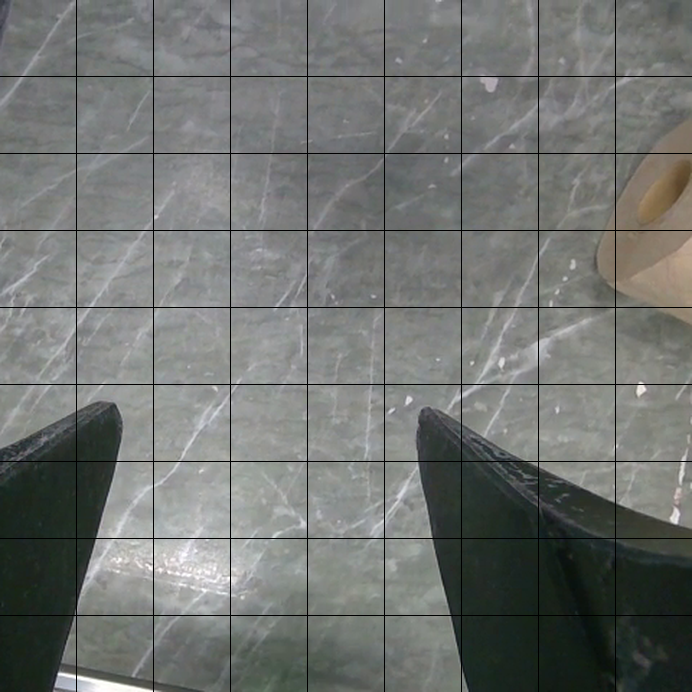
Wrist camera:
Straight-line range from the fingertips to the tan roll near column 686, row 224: 26.9 cm.
